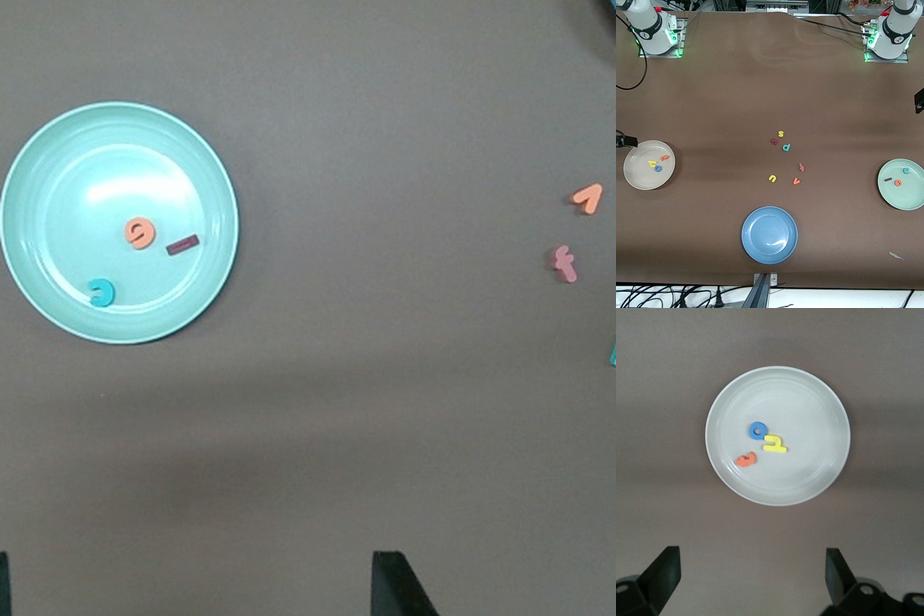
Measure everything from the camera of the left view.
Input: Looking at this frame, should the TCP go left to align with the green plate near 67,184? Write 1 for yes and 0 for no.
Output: 1
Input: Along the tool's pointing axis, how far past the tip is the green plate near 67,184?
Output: Around 37.0 cm.
